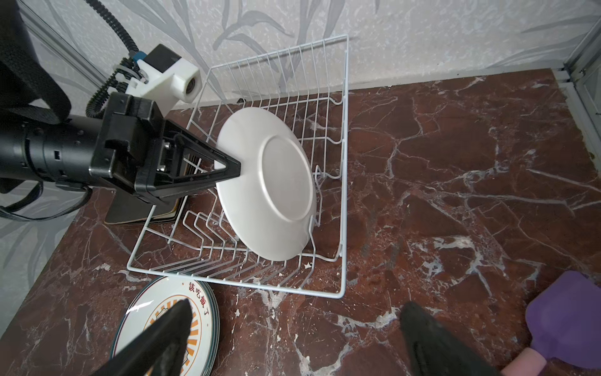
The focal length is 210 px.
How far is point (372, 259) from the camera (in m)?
0.34
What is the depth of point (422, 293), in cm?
30.3
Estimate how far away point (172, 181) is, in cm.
19.2
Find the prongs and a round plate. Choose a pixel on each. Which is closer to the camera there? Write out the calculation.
Prongs: at (196, 224), depth: about 47.2 cm
Round plate: at (269, 191), depth: about 26.8 cm
Depths: 26.8 < 47.2
Closer to the camera: round plate
